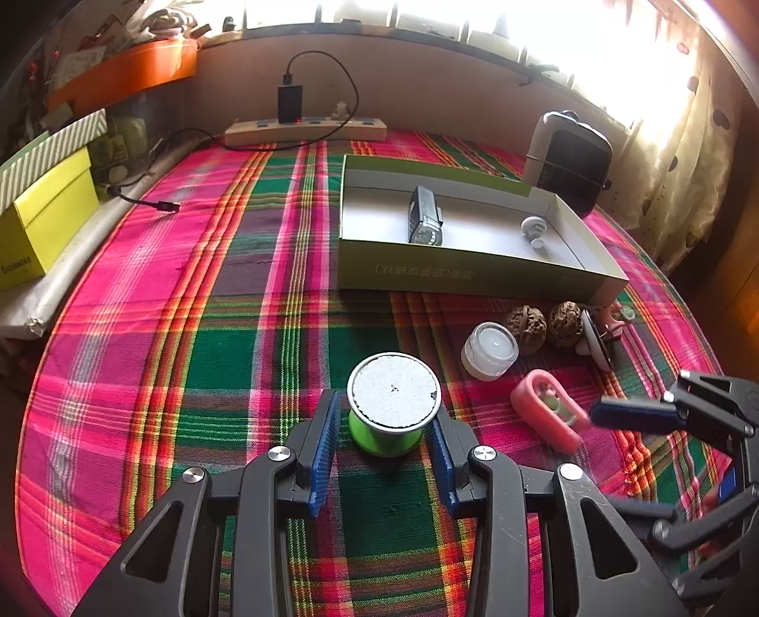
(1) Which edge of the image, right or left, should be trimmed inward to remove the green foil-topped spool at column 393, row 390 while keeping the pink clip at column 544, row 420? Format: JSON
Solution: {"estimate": "left"}
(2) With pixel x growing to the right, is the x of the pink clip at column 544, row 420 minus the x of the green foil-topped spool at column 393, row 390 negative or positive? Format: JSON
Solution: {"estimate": "positive"}
